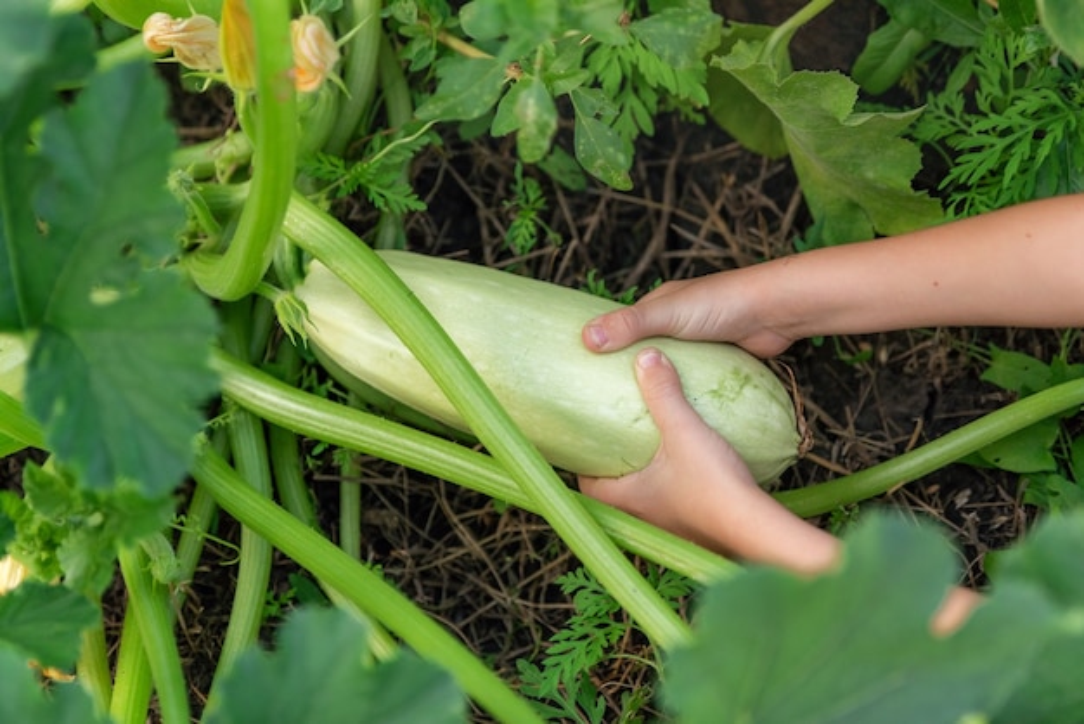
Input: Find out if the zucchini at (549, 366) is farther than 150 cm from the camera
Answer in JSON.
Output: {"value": false}
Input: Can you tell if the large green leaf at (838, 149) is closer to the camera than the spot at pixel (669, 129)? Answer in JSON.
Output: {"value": true}
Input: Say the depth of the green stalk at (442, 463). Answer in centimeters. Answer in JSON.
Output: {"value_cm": 98.0}
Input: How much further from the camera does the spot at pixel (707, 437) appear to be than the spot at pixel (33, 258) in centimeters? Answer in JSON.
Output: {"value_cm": 21.1}
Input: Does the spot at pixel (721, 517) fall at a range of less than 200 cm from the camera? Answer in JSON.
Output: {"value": true}
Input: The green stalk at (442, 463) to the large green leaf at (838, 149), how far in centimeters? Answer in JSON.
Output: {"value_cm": 27.6}
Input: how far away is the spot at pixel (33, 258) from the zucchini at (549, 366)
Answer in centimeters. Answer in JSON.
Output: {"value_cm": 31.3}
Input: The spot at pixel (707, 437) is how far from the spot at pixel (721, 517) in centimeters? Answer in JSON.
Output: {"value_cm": 4.2}
